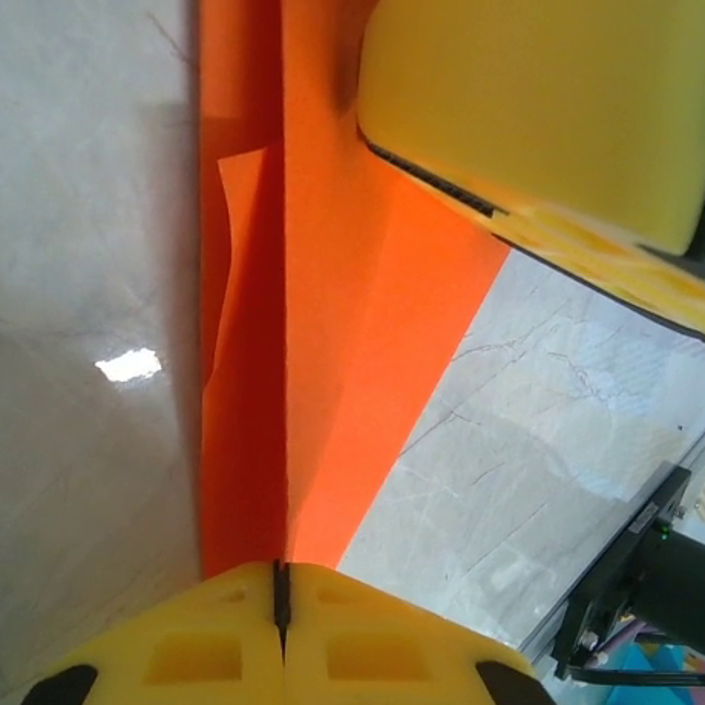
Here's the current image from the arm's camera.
Please report the up or down distance, in the wrist camera image, between the gripper's pointing line and the orange sheet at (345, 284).
(a) 44 mm down
(b) 44 mm up
Answer: (b)
Forward distance along the tool axis, fingertips to the orange sheet?
(a) 42 mm
(b) 19 mm
Answer: (b)
